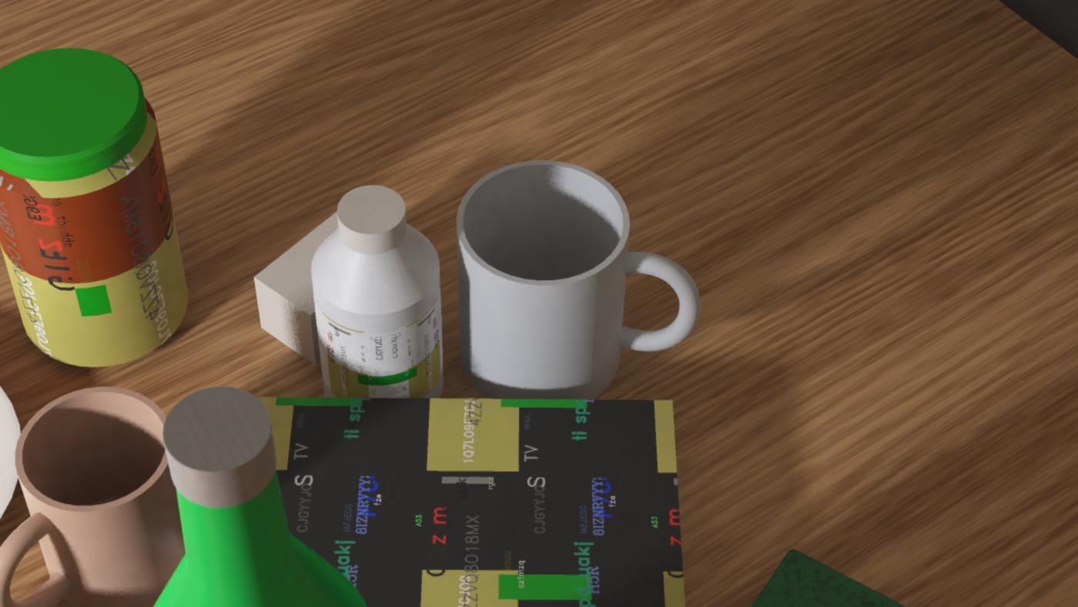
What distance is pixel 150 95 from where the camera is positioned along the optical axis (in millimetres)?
1063

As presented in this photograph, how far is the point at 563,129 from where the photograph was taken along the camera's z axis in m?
1.050

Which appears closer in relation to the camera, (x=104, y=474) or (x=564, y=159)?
(x=104, y=474)

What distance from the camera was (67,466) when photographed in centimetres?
84.7

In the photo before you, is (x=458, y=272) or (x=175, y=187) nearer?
(x=458, y=272)

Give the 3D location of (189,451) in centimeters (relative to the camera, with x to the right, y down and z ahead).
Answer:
(-9.6, 4.1, 52.7)

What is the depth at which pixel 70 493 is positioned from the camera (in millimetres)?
859

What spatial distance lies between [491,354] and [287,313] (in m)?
0.104

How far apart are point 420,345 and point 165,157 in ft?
0.770

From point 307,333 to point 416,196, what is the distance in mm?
126

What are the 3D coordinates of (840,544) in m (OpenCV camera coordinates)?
(0.138, 0.110, 0.872)

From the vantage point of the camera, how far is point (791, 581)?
0.815 m

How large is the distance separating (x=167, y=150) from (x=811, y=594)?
43.9cm

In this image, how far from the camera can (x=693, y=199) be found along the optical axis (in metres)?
1.016

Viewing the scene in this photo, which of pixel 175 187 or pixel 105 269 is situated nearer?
pixel 105 269

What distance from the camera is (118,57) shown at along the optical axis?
1083 mm

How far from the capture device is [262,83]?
107.1 centimetres
